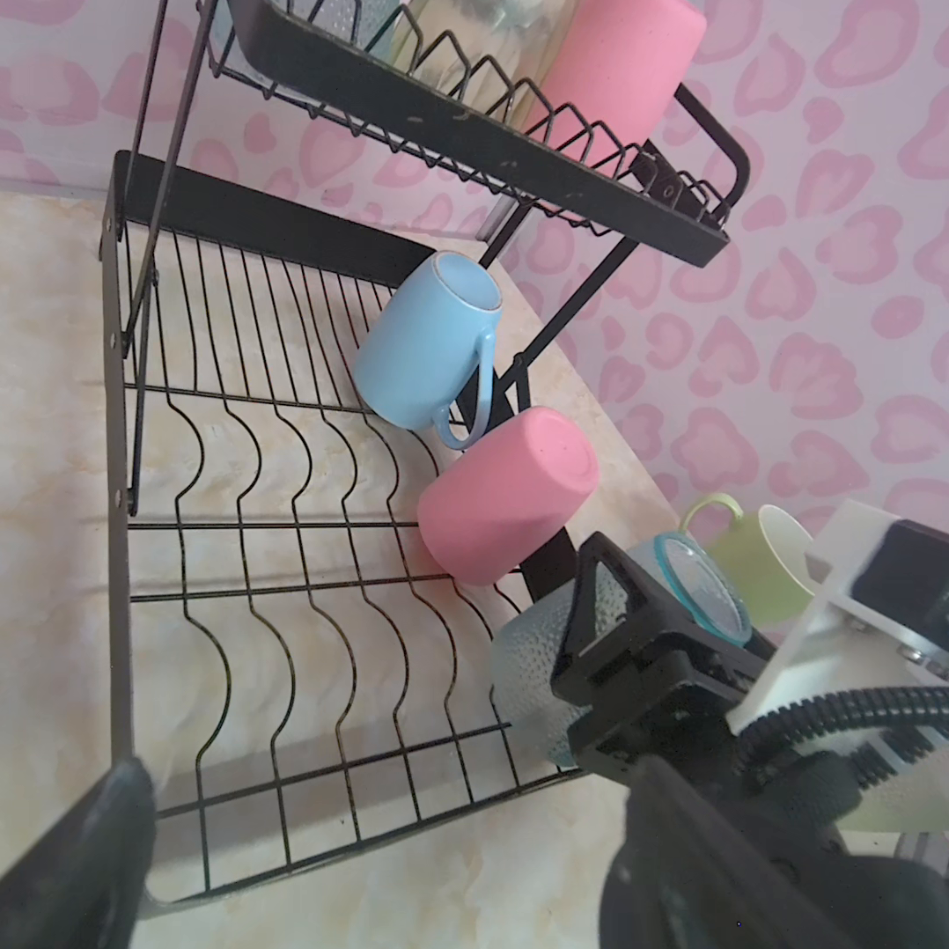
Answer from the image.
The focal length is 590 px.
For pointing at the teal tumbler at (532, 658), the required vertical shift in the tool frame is down.
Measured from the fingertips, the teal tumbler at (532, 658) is 23.0 cm away.
